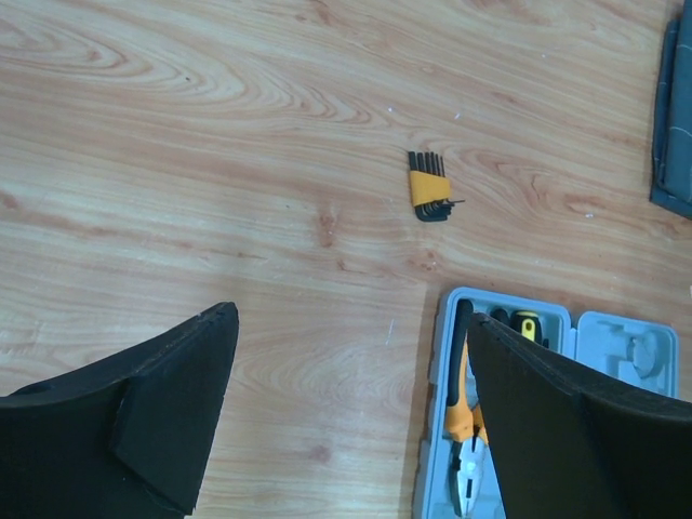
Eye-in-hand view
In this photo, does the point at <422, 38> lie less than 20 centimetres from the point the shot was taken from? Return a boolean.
false
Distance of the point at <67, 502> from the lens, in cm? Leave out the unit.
6.7
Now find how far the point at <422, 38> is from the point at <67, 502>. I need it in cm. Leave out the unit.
40.2
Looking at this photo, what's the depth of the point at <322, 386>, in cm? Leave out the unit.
31.6
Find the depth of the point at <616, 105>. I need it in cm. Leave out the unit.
43.5
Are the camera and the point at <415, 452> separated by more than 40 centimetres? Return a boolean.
false
